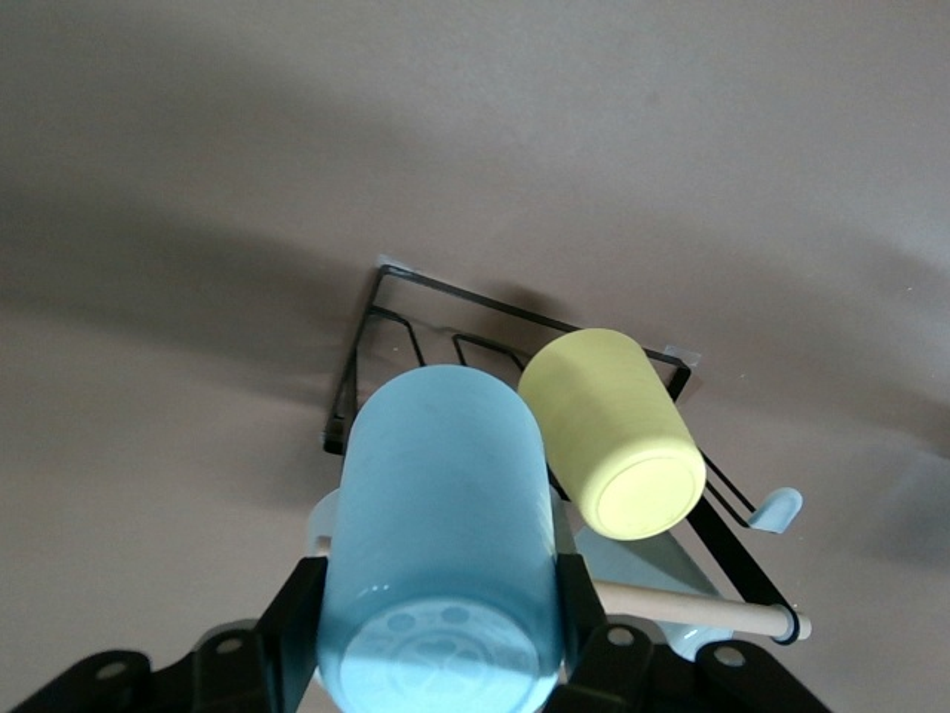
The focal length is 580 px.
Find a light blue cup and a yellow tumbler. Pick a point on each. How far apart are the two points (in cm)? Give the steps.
Light blue cup: at (440, 620), depth ~ 12.1 cm
Yellow tumbler: at (625, 456), depth ~ 24.2 cm
Offset in the image plane ~ 7.1 cm
Depth offset = 24.2 - 12.1 = 12.1 cm
Straight-line distance = sqrt(offset in the image plane**2 + depth offset**2) = sqrt(7.1**2 + 12.1**2) = 14.0 cm
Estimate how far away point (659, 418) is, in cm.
25.1
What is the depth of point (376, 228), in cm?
33.5
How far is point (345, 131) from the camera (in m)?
0.31
